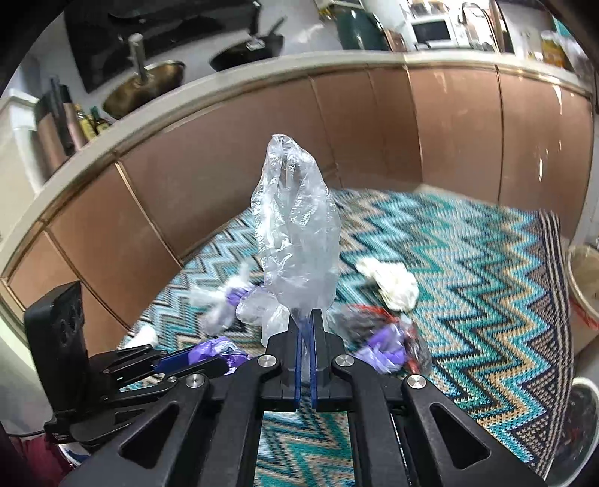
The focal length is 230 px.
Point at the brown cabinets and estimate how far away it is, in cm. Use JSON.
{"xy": [232, 180], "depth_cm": 55.3}
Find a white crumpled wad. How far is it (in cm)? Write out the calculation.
Pixel: (389, 283)
Endpoints: (378, 290), (406, 267)
Size in the image = √((406 - 378)² + (290 - 267)²) = 36 px
Actual size ≈ 3.8 cm
Depth = focal length × actual size / size in the image = 230 × 3.8 / 36 = 24.3 cm
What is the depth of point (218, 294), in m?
0.281
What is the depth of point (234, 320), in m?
0.268
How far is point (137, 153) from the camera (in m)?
0.378
